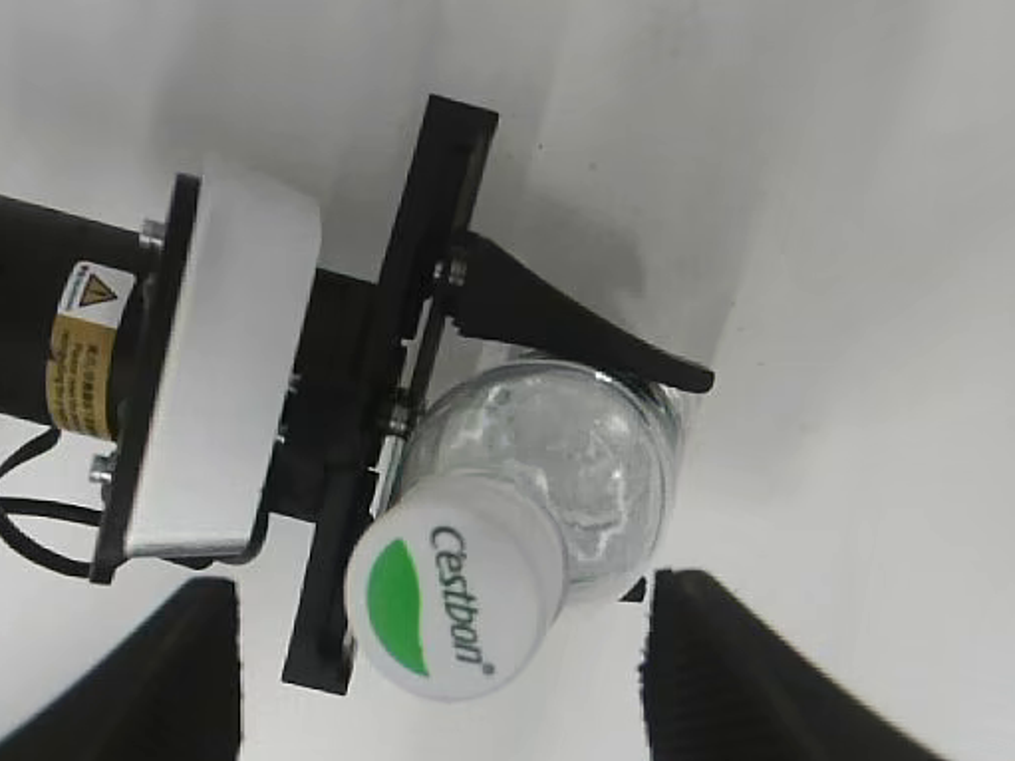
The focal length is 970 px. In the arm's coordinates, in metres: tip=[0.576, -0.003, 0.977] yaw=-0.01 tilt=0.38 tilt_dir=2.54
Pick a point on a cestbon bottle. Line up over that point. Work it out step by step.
Cestbon bottle: pixel (580, 467)
Spot straight below the gripper: (490, 583)
Error right in the picture ≈ 0.003 m
Error up in the picture ≈ 0.002 m
Picture right, in the arm's axes = (cos(yaw), sin(yaw)) = (cos(-0.01), sin(-0.01)) = (1.000, -0.010)
Picture up, in the arm's axes = (-sin(yaw), cos(yaw)) = (0.010, 1.000)
Move = error right * picture right + error up * picture up = 0.003 * (1.000, -0.010) + 0.002 * (0.010, 1.000) = (0.003, 0.002) m
Target = tip + move = (0.576, -0.003) + (0.003, 0.002) = (0.579, -0.001) m
Distance to move = sqrt(0.003^2 + 0.002^2) = 0.004 m
Lined up before moving (within 0.02 m)? 0.004 < 0.02, so yes
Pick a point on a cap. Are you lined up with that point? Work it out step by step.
Cap: pixel (447, 589)
Spot straight below the gripper: (490, 583)
Error right in the picture ≈ -0.006 m
Error up in the picture ≈ -0.001 m
Picture right, in the arm's axes = (cos(yaw), sin(yaw)) = (cos(-0.01), sin(-0.01)) = (1.000, -0.010)
Picture up, in the arm's axes = (-sin(yaw), cos(yaw)) = (0.010, 1.000)
Move = error right * picture right + error up * picture up = -0.006 * (1.000, -0.010) + (-0.001) * (0.010, 1.000) = (-0.006, -0.001) m
Target = tip + move = (0.576, -0.003) + (-0.006, -0.001) = (0.570, -0.004) m
Distance to move = sqrt((-0.006)^2 + (-0.001)^2) = 0.006 m
Lined up (within 0.02 m)? 0.006 < 0.02, so yes
